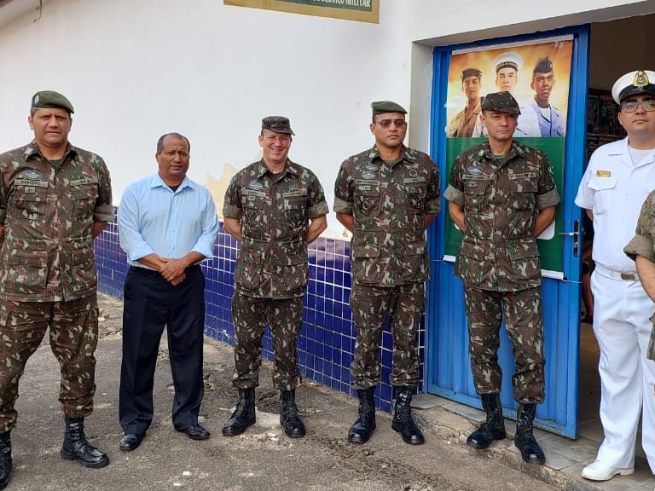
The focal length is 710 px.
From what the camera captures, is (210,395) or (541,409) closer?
(541,409)

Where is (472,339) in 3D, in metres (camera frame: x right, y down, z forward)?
(0.83, 0.53, 4.13)

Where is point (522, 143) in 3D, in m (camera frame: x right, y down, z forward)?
(1.15, -0.60, 4.16)

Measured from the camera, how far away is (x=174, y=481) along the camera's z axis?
380 cm

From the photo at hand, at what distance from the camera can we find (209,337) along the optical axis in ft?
22.5

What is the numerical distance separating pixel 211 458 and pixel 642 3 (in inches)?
129

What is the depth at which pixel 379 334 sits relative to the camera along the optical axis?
434 centimetres

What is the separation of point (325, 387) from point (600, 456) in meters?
2.16

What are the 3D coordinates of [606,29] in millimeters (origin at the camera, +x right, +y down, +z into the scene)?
(2308, -1786, 5755)

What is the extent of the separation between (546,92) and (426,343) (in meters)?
1.79

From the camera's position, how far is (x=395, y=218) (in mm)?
4150

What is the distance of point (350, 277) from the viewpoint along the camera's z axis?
16.4 feet

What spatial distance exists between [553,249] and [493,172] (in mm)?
600

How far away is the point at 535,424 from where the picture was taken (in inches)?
170

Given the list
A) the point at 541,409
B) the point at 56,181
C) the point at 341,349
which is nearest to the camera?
the point at 56,181

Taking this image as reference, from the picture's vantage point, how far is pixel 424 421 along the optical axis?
450cm

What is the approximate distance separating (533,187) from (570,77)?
67 centimetres

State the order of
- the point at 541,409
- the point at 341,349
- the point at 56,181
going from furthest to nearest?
the point at 341,349, the point at 541,409, the point at 56,181

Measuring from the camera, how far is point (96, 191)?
3832 millimetres

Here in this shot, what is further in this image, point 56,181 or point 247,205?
point 247,205

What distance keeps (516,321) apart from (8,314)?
2666mm

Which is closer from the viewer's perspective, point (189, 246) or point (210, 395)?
point (189, 246)

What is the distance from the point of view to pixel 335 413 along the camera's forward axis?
15.9 feet
